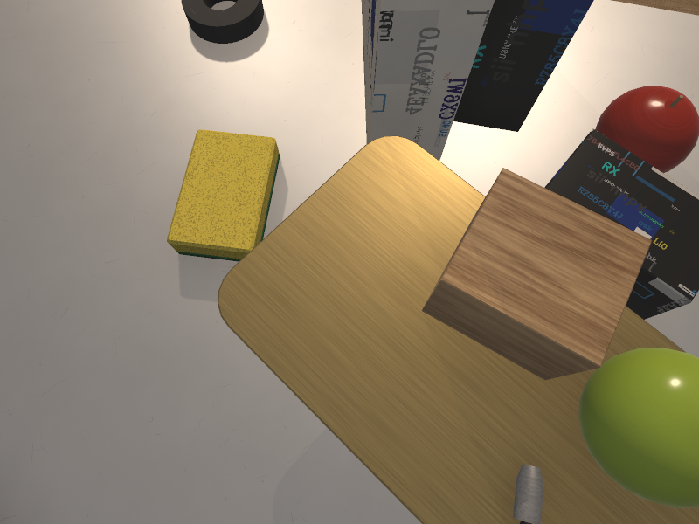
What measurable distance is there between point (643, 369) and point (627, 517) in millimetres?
81

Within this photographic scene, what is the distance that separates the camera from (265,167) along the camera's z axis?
34.4 cm

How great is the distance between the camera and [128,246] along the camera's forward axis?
0.350 m

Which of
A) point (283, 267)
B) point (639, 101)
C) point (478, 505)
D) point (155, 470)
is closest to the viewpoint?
point (478, 505)

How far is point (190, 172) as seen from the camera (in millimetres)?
342

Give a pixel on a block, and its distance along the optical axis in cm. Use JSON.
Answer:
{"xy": [539, 279], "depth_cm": 19.9}

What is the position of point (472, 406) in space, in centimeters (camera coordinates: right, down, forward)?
(6.2, 7.4, 23.7)

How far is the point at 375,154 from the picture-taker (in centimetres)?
28.6

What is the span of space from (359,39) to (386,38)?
0.646 feet

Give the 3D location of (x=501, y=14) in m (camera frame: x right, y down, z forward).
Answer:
(0.092, -0.151, 0.284)

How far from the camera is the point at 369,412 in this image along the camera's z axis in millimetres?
236

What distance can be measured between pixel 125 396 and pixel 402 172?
0.236 meters

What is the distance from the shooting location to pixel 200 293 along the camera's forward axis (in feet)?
1.108

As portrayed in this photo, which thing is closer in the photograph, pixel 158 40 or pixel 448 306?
pixel 448 306

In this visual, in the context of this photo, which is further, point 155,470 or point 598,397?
point 155,470

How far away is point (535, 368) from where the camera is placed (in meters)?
0.234

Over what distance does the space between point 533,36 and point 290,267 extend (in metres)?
0.211

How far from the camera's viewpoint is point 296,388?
0.240 m
